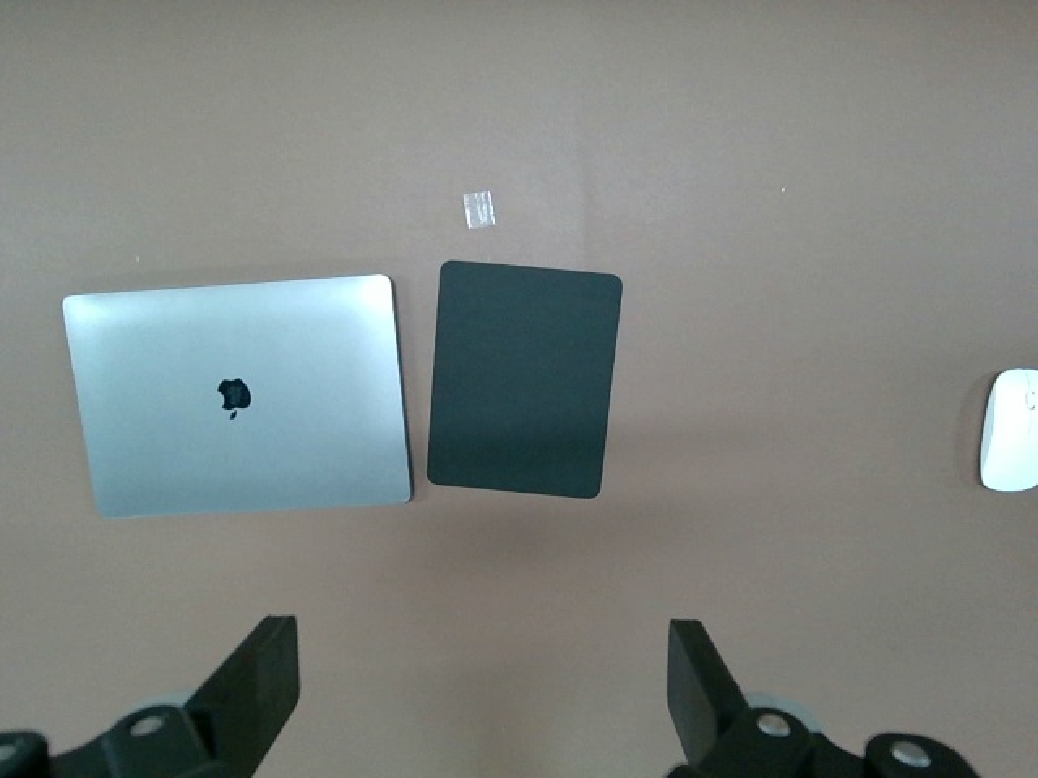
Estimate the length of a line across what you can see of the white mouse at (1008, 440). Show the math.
Physical size ≈ 11.2 cm
Edges: (1008, 370), (1008, 490)
Apparent size = 490 − 370 = 120 px
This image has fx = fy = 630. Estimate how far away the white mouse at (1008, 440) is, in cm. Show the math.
Distance = focal length × physical size ÷ apparent size = 630 × 11.2 ÷ 120 = 58.8 cm
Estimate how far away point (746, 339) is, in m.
0.57
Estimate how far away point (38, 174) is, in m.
0.56
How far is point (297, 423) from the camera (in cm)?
57.9
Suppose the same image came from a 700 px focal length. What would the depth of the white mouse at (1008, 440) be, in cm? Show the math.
Distance = focal length × physical size ÷ apparent size = 700 × 11.2 ÷ 120 = 65.3 cm
